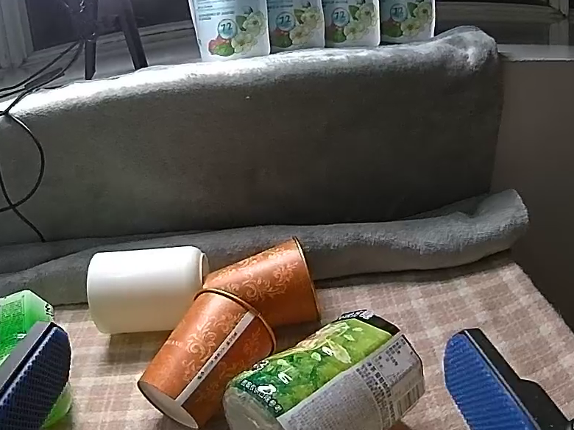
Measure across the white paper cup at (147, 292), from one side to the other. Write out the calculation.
True size ≈ 6.9 cm
Edge pixels: (144, 249), (150, 331)
Size in the image = √((150 − 144)² + (331 − 249)²) = 82 px
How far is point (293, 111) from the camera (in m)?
0.40
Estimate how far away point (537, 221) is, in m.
0.47
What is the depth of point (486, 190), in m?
0.44
